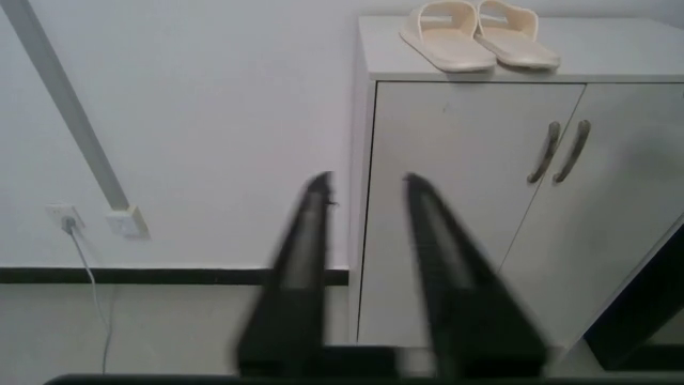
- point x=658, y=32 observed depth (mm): 508
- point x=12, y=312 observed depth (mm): 900
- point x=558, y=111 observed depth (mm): 399
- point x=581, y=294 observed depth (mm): 632
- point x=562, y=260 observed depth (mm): 567
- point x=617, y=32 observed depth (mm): 505
